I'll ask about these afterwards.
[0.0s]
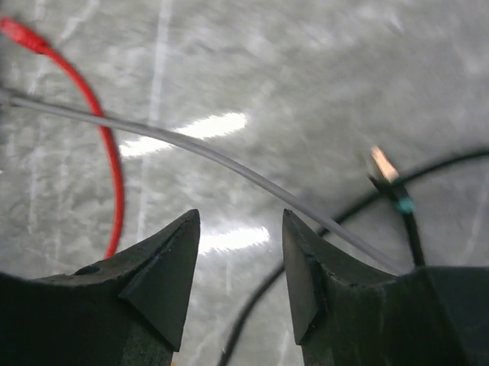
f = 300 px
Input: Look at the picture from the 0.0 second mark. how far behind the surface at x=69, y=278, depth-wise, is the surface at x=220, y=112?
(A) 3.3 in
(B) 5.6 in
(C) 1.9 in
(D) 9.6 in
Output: (B) 5.6 in
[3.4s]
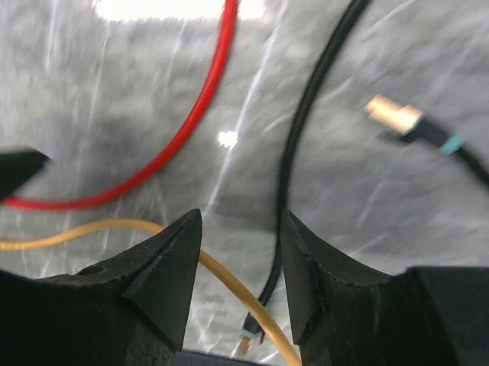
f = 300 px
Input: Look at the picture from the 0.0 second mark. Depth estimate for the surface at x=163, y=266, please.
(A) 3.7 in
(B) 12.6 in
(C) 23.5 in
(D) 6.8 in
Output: (A) 3.7 in
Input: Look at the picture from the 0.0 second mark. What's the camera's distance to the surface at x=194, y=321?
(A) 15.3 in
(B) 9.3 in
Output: (B) 9.3 in
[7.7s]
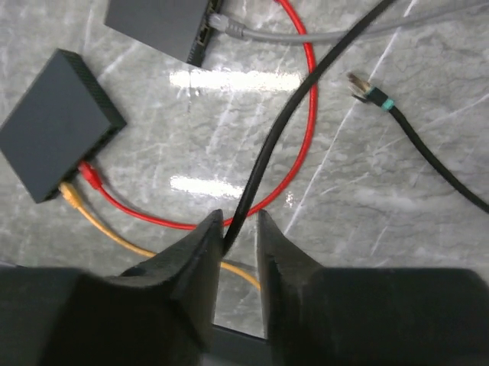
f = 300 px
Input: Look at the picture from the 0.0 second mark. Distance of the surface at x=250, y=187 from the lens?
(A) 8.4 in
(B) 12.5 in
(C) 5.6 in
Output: (A) 8.4 in
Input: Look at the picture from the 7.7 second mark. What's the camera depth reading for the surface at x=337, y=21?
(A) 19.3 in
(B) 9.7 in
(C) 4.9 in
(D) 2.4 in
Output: (B) 9.7 in
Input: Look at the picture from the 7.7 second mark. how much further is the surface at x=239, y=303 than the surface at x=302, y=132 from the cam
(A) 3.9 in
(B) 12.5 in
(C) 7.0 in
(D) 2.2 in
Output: (D) 2.2 in
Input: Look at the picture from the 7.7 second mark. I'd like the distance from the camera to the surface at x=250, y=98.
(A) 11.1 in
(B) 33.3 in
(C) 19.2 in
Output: (A) 11.1 in
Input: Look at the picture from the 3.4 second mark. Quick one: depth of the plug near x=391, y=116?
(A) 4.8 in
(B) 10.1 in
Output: (A) 4.8 in
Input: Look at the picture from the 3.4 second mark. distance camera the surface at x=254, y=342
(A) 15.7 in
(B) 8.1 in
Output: (B) 8.1 in
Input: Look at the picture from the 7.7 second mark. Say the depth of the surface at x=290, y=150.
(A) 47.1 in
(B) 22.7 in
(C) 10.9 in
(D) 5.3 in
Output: (C) 10.9 in
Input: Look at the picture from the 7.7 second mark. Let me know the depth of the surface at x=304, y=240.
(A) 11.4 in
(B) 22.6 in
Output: (A) 11.4 in
